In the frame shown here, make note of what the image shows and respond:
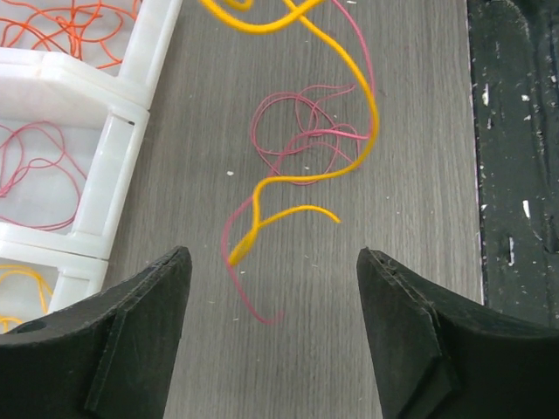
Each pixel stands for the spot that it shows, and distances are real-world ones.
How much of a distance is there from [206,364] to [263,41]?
272 millimetres

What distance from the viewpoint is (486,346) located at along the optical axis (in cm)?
6.0

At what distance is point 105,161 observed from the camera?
0.28 m

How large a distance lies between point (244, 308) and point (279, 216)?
7.4 cm

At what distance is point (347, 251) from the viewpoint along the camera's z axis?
279 millimetres

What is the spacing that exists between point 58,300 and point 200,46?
9.45 inches

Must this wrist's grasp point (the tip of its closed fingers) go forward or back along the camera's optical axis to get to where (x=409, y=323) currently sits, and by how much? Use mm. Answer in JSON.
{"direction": "back", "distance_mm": 55}

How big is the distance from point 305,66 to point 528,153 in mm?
188

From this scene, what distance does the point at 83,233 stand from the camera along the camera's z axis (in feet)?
0.87

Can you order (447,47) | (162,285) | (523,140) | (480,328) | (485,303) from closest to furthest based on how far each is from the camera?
1. (480,328)
2. (162,285)
3. (485,303)
4. (523,140)
5. (447,47)

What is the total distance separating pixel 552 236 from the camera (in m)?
0.26

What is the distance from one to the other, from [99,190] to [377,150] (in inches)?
8.32

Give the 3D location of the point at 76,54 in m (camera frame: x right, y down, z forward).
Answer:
(-0.190, -0.145, 0.355)

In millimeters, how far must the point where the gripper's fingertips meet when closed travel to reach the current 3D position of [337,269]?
137

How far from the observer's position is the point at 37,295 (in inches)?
11.94

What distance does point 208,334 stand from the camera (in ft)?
0.92

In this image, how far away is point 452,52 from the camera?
0.30 m

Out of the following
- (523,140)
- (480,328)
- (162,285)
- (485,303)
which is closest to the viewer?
(480,328)

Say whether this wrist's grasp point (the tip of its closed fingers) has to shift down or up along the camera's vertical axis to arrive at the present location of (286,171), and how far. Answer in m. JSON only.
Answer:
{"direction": "up", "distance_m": 0.049}

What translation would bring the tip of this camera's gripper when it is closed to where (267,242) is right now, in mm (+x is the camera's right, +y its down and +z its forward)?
(-9, 6, 141)

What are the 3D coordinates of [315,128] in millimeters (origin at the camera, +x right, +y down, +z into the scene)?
(30, -65, 306)

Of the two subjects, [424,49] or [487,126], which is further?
[424,49]

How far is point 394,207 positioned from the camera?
0.925 feet

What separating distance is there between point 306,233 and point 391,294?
0.18 meters

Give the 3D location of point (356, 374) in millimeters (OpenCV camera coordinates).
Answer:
(54, 114, 258)

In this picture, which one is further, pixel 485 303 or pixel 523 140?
pixel 523 140

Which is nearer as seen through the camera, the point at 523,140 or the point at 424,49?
the point at 523,140
